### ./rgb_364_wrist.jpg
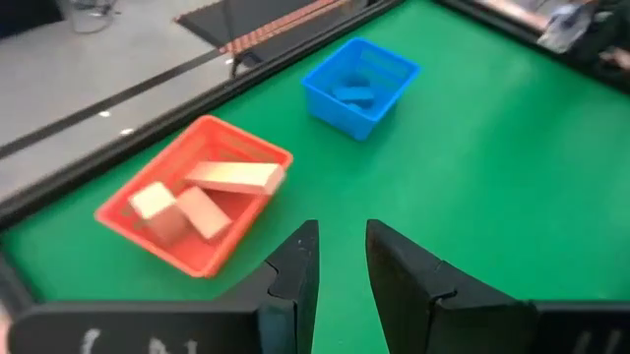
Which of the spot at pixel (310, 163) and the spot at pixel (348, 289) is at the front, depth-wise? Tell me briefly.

The spot at pixel (348, 289) is the nearer one.

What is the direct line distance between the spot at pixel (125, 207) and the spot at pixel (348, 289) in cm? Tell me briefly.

approx 23 centimetres

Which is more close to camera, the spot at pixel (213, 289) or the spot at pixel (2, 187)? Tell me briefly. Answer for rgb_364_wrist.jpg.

the spot at pixel (213, 289)

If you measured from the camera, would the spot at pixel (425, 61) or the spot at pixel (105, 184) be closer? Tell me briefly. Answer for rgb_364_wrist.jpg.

the spot at pixel (105, 184)

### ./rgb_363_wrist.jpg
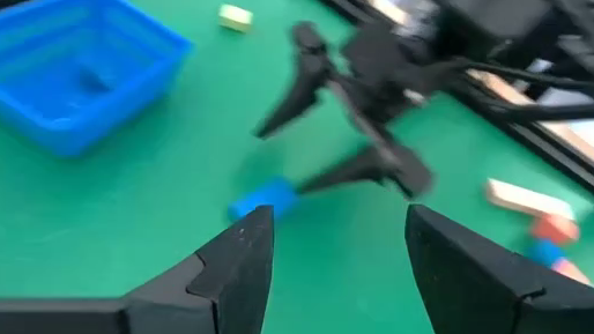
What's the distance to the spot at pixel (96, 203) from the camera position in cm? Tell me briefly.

About 29 centimetres.

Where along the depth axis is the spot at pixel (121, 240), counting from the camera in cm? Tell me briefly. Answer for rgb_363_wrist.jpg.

It's about 28 centimetres away.

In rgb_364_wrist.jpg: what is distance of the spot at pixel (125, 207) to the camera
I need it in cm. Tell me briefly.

The camera is 30 centimetres from the spot at pixel (125, 207).

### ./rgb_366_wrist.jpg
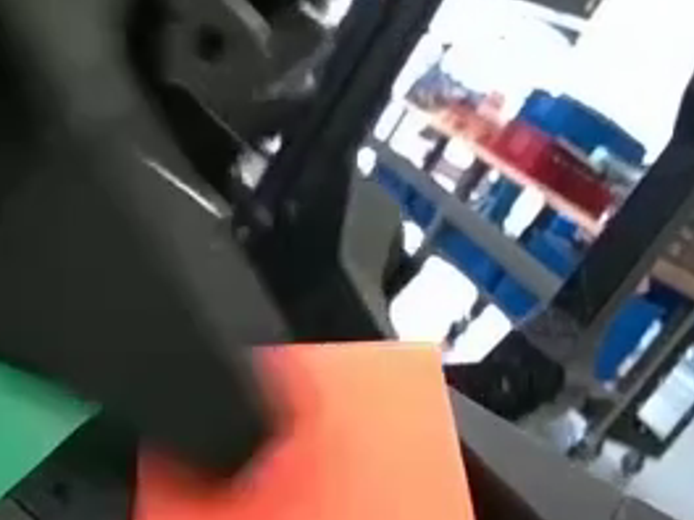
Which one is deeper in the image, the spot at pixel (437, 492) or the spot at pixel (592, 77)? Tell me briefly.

The spot at pixel (592, 77) is further away.

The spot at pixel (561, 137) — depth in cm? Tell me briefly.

Roughly 396 centimetres.

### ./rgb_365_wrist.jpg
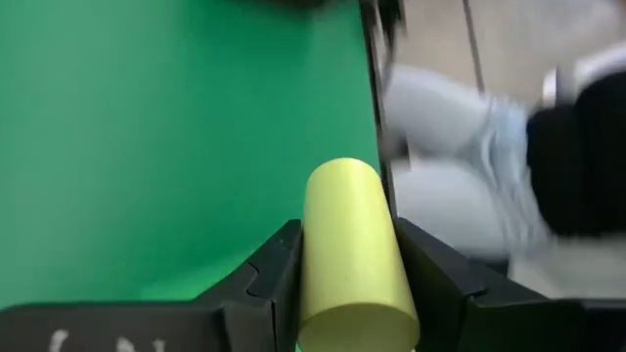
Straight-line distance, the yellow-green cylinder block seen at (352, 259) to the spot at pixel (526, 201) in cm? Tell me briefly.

It's about 46 centimetres.

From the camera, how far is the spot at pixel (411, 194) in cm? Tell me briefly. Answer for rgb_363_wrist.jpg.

Approximately 30 centimetres.

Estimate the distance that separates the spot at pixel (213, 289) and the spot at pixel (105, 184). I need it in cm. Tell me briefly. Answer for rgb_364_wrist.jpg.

About 18 centimetres, straight-line.

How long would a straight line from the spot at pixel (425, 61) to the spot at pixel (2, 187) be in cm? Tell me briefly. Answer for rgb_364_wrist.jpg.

Approximately 165 centimetres.

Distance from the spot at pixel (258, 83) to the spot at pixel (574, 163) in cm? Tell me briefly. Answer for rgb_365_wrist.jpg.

It's about 43 centimetres.

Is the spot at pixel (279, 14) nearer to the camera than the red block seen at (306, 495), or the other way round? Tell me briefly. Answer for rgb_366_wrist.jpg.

Pretty sure it's the red block seen at (306, 495).

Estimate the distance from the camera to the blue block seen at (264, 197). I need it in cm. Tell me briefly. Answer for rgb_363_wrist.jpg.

The blue block seen at (264, 197) sits about 33 centimetres away.

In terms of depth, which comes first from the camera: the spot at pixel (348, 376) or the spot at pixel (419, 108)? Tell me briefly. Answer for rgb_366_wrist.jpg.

That's the spot at pixel (348, 376).

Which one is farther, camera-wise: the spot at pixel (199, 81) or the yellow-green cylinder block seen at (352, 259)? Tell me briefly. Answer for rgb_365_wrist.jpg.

It would be the spot at pixel (199, 81).

